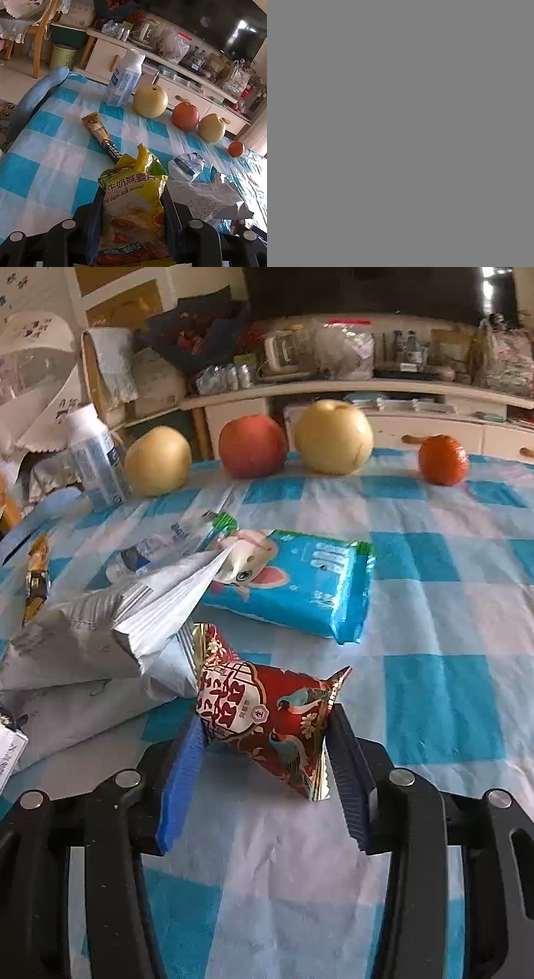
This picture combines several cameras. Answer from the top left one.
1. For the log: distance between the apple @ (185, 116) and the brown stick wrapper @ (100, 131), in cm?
24 cm
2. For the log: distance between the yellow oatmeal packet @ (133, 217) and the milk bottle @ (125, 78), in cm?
33 cm
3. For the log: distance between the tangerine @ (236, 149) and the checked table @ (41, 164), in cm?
51 cm
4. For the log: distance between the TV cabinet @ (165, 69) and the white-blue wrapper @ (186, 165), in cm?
125 cm
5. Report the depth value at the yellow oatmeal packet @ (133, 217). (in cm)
9 cm
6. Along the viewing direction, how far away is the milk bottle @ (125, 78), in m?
0.36 m
